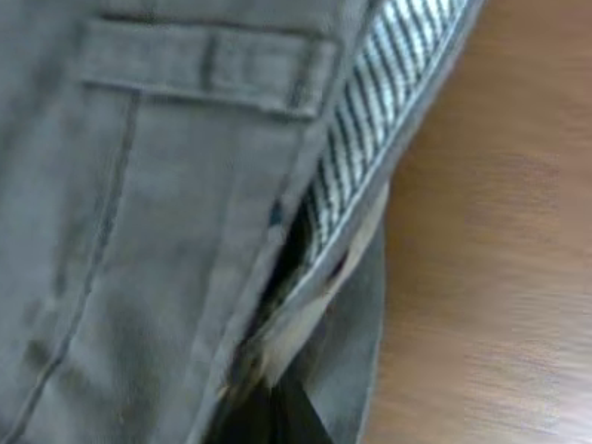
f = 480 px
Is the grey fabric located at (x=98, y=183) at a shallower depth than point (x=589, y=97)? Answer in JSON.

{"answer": false}

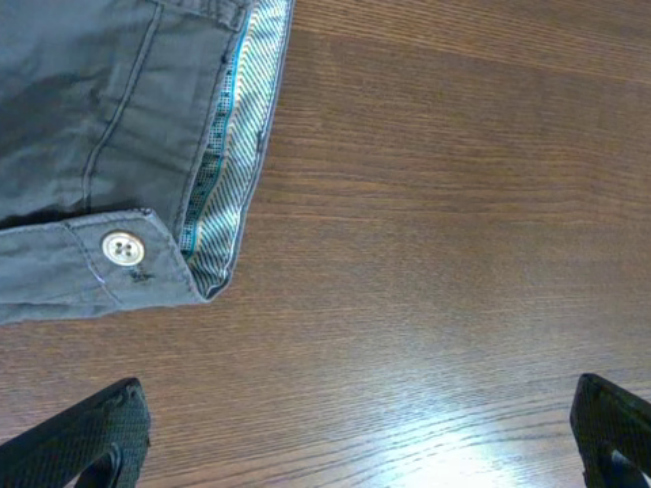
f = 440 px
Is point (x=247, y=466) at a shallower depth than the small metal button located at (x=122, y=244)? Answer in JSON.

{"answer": false}

